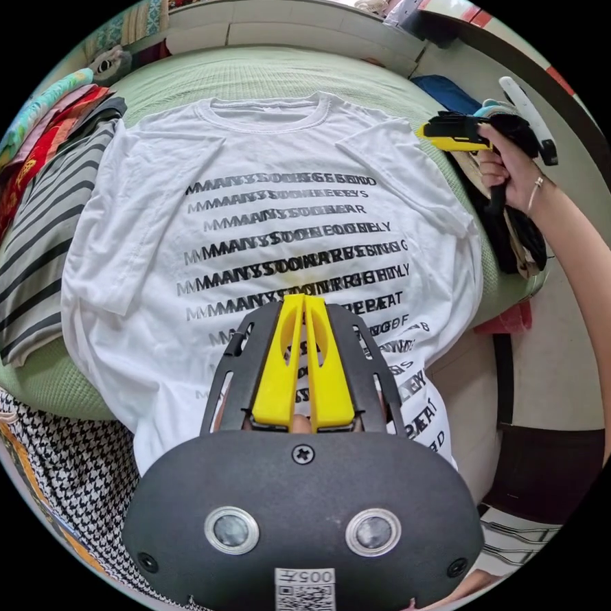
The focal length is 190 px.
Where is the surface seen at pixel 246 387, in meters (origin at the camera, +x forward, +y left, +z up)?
(0.070, 0.023, -0.032)

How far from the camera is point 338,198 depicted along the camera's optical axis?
196 mm

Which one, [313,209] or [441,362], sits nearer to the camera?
[313,209]

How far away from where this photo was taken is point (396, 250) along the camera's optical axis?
0.626 ft

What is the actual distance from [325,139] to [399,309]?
0.25 meters

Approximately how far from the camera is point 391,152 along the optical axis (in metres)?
0.24

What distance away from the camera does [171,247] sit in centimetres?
15.2

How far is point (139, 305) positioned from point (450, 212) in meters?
0.42

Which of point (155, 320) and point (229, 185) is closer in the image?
point (155, 320)

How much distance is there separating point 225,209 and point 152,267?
90 millimetres

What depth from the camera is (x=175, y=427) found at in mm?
123

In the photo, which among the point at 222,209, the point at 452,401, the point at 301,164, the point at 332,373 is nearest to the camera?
the point at 332,373

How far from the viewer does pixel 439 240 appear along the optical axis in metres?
0.21

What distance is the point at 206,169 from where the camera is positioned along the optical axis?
16.8 cm

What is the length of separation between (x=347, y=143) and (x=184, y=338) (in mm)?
324

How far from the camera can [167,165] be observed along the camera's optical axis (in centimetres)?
15.5

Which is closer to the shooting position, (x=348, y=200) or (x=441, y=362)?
(x=348, y=200)

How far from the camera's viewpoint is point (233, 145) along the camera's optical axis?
18.0 centimetres

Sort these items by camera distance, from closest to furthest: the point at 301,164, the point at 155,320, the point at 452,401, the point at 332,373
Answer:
the point at 332,373, the point at 155,320, the point at 301,164, the point at 452,401

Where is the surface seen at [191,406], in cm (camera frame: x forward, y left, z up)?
(13.3, 9.7, -8.5)

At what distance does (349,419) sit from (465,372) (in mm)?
1133

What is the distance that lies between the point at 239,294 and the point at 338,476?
148 mm

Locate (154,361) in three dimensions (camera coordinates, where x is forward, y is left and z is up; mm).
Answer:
(134, 133, -49)
